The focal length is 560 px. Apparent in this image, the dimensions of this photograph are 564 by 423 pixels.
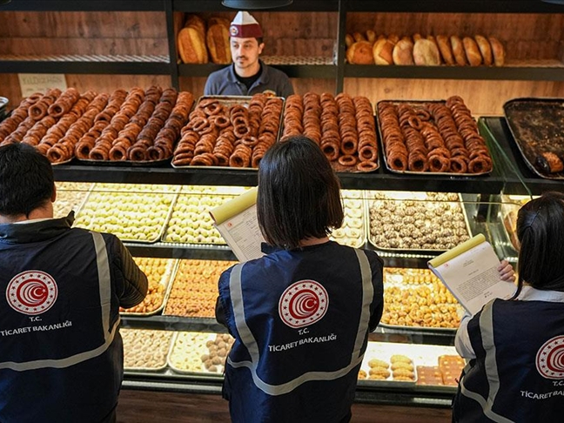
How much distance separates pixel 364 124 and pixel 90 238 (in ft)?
4.86

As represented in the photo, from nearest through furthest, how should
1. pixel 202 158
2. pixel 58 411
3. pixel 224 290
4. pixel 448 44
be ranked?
pixel 224 290 → pixel 58 411 → pixel 202 158 → pixel 448 44

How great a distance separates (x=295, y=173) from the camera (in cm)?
171

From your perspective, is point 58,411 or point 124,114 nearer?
point 58,411

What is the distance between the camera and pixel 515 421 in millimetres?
1878

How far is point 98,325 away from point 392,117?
1765 mm

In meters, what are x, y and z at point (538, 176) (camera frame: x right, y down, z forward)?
(1.14, -0.16, 2.49)

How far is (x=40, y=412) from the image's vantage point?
7.14 feet

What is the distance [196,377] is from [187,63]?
3015mm

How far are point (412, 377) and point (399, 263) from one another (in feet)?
2.07

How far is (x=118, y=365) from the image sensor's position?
7.67ft

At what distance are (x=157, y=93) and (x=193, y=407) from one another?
175 cm

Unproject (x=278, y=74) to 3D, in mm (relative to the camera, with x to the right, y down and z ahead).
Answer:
(-24, -1109, 4560)

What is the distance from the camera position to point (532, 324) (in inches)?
67.3

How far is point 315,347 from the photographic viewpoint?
6.26 feet

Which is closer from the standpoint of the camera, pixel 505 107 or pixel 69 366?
pixel 69 366

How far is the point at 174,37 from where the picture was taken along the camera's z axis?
4874 millimetres

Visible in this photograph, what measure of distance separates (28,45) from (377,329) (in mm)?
4557

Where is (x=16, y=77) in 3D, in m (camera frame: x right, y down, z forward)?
(-2.65, -1.34, 5.68)

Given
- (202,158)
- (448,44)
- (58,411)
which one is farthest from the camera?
(448,44)

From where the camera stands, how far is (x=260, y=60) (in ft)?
15.1

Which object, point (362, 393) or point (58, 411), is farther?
point (362, 393)

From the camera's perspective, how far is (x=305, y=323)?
1.84 m
